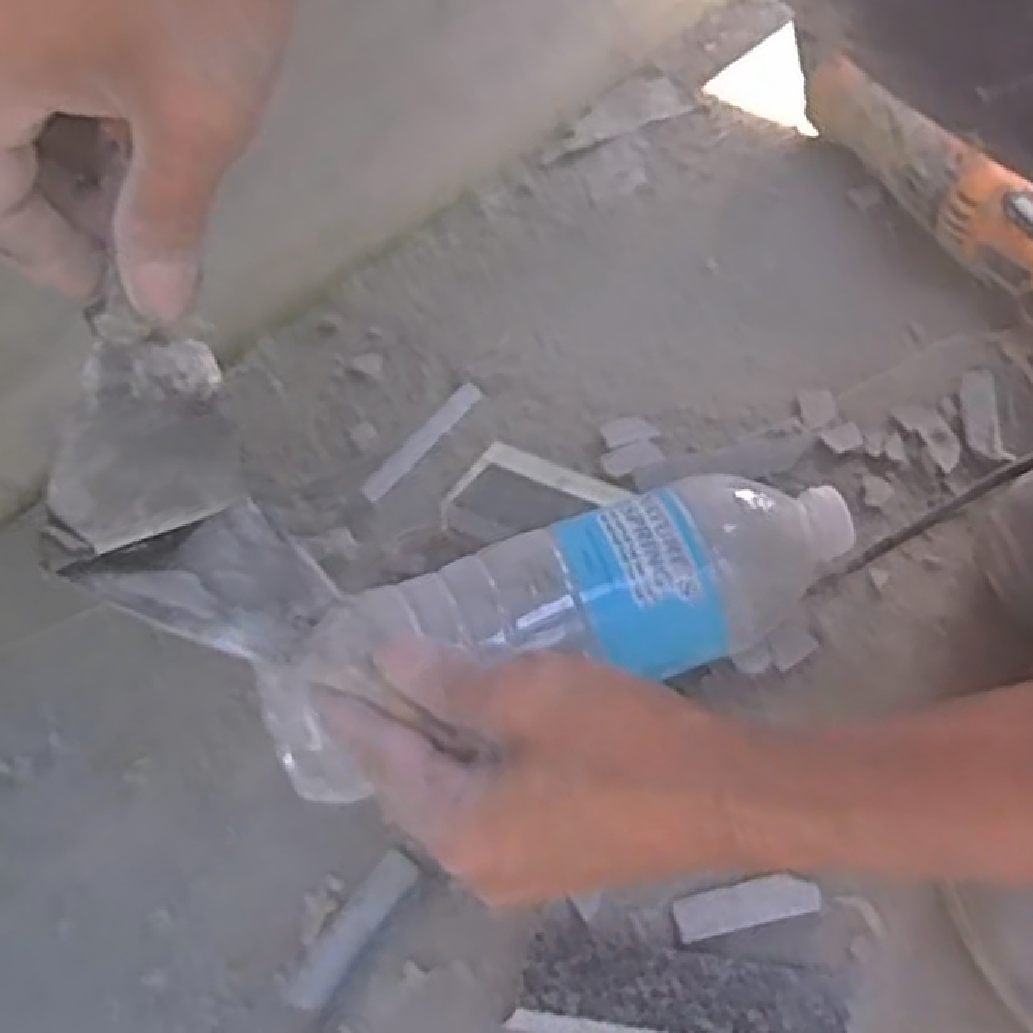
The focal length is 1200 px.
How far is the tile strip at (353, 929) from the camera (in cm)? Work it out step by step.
Opposite edges: (410, 854), (294, 1006)
Actual size ≈ 7.3 cm
Size in the image = √((410 - 294)² + (1006 - 854)²) = 191 px
Distance from the camera = focal length × actual size / size in the image = 1200 × 7.3 / 191 = 45.9 cm
